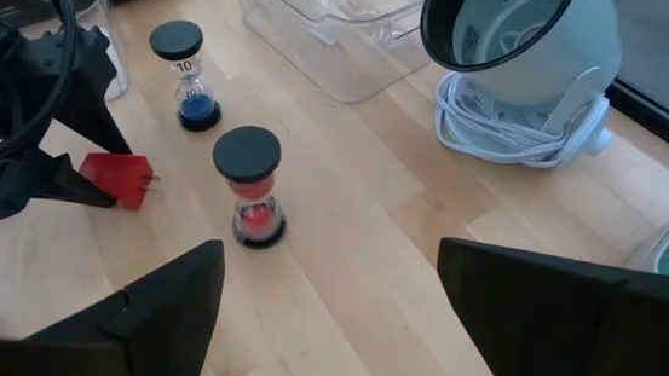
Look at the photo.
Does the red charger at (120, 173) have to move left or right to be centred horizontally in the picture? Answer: Right
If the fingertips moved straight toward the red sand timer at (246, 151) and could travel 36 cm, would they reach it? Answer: Yes
